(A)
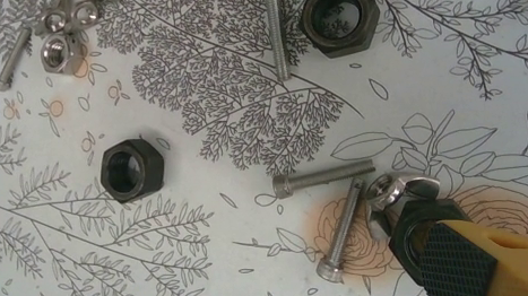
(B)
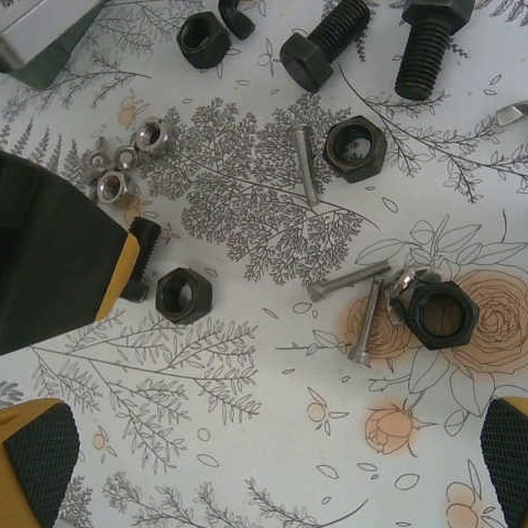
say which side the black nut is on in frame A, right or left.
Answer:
Left.
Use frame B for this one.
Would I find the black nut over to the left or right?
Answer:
Right.
